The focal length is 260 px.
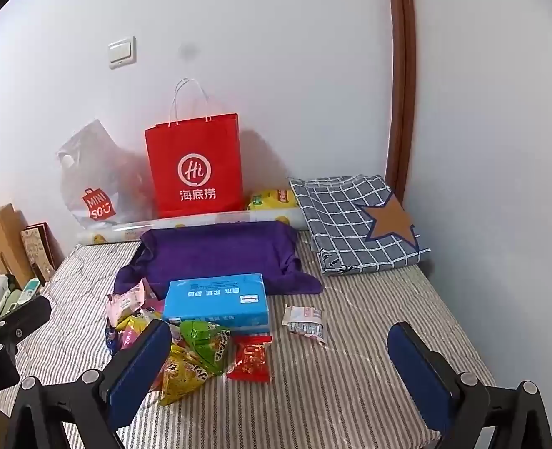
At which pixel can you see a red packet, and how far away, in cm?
(250, 359), 30.3 cm

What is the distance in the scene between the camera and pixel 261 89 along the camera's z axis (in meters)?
0.626

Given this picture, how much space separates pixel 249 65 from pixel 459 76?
52.3cm

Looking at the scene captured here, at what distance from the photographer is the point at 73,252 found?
56.2 centimetres

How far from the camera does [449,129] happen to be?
487 mm

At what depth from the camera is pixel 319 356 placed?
32.7 centimetres

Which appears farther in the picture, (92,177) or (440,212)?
(440,212)

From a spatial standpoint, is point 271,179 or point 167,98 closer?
point 167,98

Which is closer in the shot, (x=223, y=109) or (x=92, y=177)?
(x=92, y=177)

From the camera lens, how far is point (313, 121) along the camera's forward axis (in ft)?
2.235

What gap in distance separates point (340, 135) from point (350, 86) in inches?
5.95

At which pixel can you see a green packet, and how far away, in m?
(206, 343), 0.286 m

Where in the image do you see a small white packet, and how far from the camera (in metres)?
[304,320], 0.366 metres

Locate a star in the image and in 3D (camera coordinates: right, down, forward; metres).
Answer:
(390,222), at (0.271, -0.008, 0.571)

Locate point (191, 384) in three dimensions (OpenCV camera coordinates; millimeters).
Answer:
(-110, 201, 269)

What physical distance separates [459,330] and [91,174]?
33.93 inches

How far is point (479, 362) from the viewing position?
27.6 centimetres

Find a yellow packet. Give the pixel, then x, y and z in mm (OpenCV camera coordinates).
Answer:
[179,376], at (-122, 186, 262)

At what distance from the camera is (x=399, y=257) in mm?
498

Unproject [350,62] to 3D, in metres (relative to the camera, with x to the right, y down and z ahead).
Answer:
(0.205, -0.464, 0.603)

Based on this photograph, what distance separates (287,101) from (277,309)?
537 millimetres

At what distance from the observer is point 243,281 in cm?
38.9
